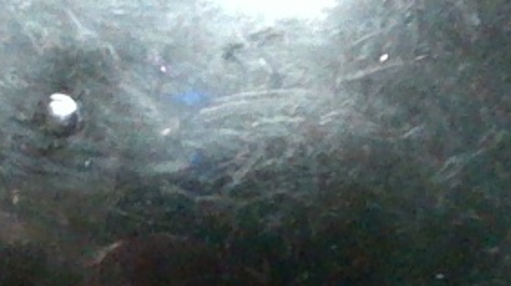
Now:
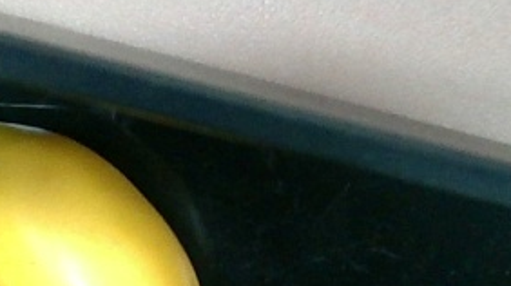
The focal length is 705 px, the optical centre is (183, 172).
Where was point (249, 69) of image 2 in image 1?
out of view
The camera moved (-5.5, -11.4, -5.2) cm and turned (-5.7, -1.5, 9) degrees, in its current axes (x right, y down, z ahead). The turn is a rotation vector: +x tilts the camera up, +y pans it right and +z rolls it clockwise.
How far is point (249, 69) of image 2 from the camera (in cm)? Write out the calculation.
In image 1: out of view, so can't triangulate
Depth by eye ~ 16.6 cm
